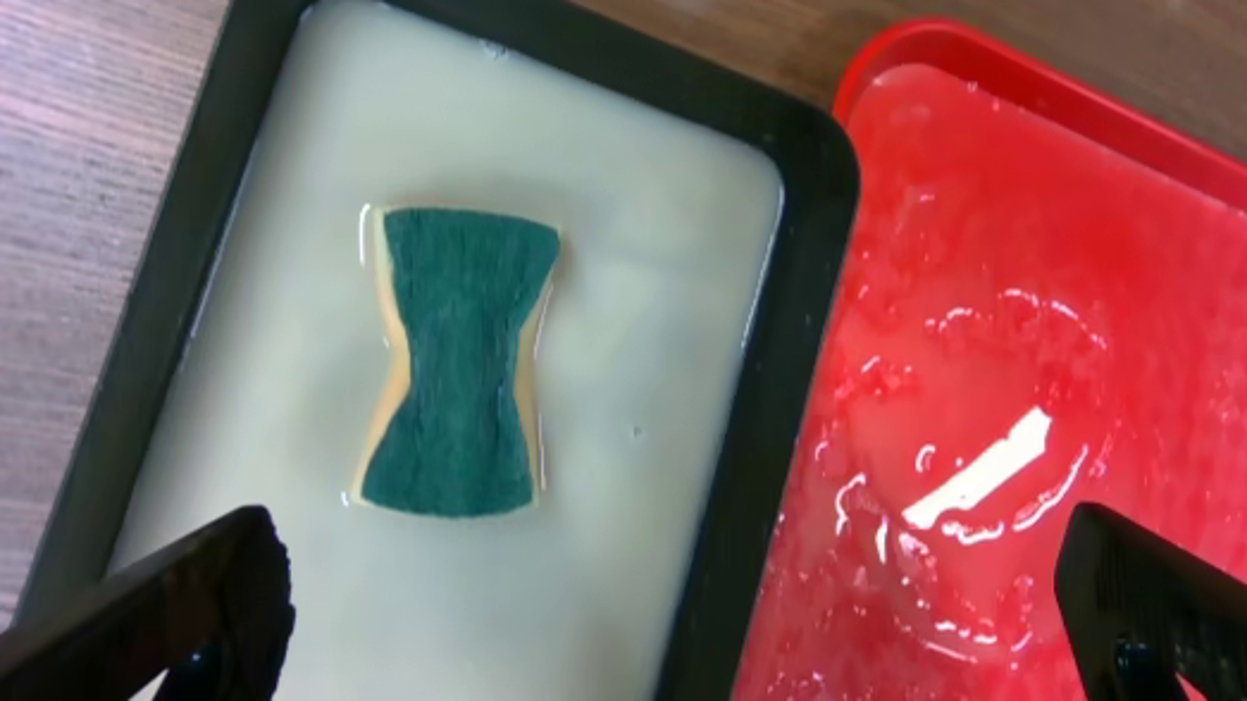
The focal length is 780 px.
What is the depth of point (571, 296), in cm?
25.8
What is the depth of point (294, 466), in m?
0.230
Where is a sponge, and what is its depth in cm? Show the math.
Position in the image: (463, 261)
Endpoints: (445, 516), (469, 212)
Span in pixels = sqrt((469 - 445)^2 + (516 - 212)^2) = 305 px
Actual span ≈ 8.6 cm
Distance = focal length * actual span / span in pixels = 780 * 8.6 / 305 = 22.0 cm
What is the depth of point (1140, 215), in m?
0.344
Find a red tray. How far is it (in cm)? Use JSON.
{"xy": [1093, 315], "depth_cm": 33.4}
